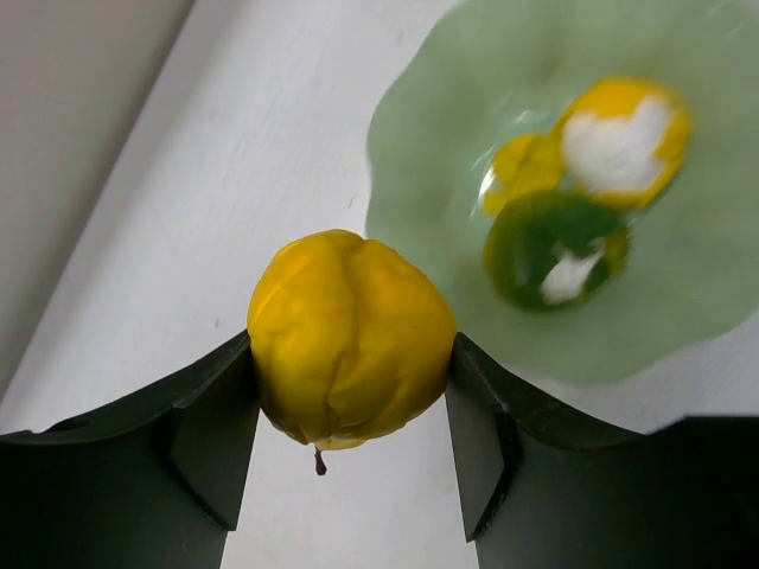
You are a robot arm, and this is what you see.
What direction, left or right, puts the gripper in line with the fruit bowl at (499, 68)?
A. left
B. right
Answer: B. right
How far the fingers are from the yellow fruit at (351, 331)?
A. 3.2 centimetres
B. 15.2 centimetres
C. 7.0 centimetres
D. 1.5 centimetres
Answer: A. 3.2 centimetres
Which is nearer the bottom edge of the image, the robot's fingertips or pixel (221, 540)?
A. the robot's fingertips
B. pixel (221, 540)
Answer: B. pixel (221, 540)
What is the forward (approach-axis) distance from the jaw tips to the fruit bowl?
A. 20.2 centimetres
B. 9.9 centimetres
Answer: A. 20.2 centimetres
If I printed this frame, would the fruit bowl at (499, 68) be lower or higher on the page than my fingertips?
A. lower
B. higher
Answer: B. higher
